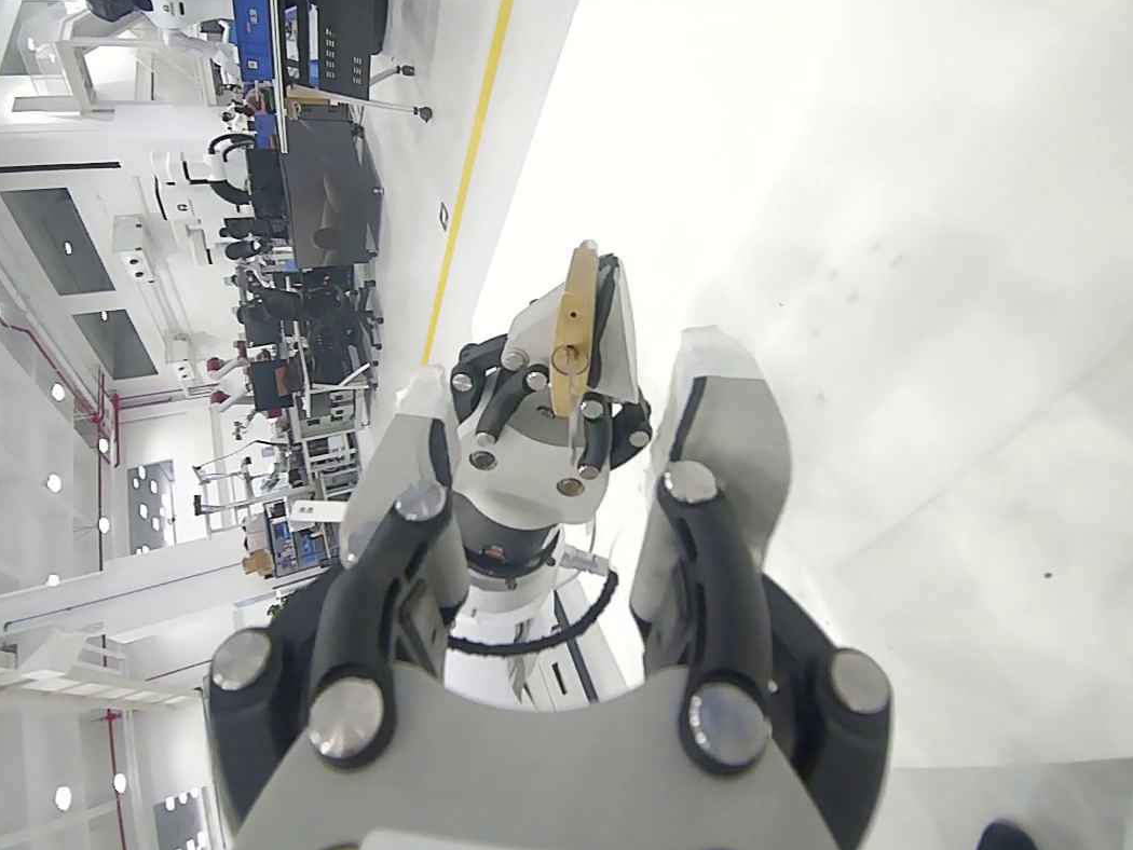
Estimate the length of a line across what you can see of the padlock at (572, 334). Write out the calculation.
Physical span ~ 5.6 cm
Opposite edges: (565, 415), (581, 244)
Span in pixels = sqrt((581 - 565)**2 + (415 - 244)**2) = 172 px
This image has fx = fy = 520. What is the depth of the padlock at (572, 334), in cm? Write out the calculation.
Depth = focal length * physical span / span in pixels = 520 * 5.6 / 172 = 16.9 cm
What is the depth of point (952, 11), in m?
0.217
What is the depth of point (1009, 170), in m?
0.213
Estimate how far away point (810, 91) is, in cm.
27.8
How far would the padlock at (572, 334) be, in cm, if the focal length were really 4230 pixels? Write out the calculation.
Depth = focal length * physical span / span in pixels = 4230 * 5.6 / 172 = 137.7 cm
